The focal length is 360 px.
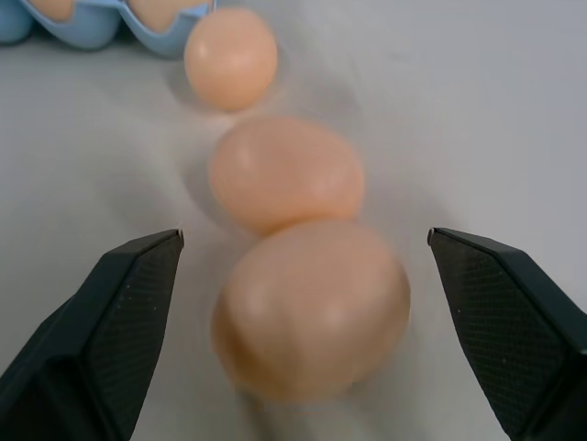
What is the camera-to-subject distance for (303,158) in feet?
0.359

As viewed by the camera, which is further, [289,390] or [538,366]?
[289,390]

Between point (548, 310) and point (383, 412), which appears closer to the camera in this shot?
point (548, 310)

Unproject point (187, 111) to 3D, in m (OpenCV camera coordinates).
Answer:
(-0.047, -0.050, 0.169)

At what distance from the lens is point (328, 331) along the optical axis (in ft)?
0.259

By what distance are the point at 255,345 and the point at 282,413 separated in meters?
0.025

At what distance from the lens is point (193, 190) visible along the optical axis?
13.8cm

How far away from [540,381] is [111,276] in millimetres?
77

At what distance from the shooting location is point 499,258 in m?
0.074

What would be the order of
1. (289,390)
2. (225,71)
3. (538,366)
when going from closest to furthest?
(538,366)
(289,390)
(225,71)

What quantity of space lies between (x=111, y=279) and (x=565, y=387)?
7.8cm

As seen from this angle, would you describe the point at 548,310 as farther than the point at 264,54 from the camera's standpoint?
No

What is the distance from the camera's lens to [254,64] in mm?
156

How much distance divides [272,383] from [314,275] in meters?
0.026

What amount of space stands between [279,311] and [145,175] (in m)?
0.092

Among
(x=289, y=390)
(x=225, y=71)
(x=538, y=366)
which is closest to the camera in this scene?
(x=538, y=366)

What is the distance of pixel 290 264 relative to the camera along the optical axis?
0.276 ft

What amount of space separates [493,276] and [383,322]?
27mm

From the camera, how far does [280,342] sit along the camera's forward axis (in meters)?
0.079

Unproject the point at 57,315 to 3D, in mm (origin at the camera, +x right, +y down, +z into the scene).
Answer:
(-39, 16, 61)

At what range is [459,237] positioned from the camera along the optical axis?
0.087 m

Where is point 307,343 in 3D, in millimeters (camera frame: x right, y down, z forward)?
(4, 27, 78)

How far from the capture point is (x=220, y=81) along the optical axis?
155 mm
